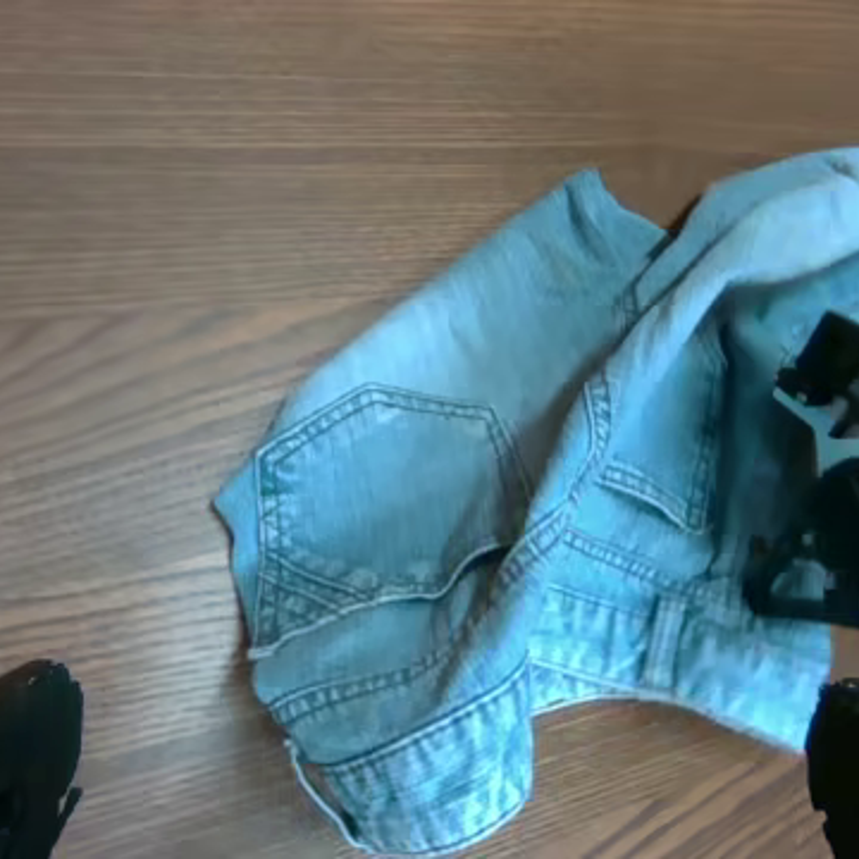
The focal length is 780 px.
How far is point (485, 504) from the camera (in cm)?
38.9
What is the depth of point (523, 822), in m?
0.363
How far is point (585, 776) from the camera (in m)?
0.381
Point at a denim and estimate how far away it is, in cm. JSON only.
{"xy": [499, 502], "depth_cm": 39.1}
